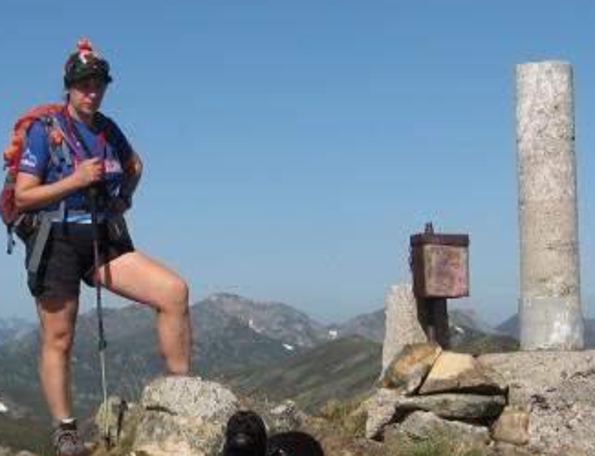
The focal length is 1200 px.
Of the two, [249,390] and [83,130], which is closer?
[83,130]

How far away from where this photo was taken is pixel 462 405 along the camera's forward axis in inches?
481

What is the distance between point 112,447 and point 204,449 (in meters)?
1.18

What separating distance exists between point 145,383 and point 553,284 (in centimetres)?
504

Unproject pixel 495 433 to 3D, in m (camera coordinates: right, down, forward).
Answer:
(2.02, 2.09, 12.29)

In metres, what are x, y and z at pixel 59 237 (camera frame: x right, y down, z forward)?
(-2.02, 0.08, 10.09)

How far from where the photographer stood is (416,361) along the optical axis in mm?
12997

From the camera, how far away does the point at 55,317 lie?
10100mm

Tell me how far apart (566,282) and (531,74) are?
2.46 m

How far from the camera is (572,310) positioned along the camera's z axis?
13853 millimetres

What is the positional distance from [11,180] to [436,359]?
5.06 metres

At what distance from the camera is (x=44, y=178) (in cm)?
1012

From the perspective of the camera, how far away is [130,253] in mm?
10290

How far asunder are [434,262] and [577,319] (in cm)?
176

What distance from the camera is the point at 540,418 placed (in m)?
12.1

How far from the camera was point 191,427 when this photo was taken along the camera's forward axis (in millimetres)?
10818

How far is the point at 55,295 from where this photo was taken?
10.0m

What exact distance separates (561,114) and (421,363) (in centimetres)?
343

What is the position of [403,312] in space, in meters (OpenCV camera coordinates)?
(1.32, 1.05, 14.93)

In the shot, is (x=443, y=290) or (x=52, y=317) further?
(x=443, y=290)

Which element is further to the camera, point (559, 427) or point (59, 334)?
point (559, 427)
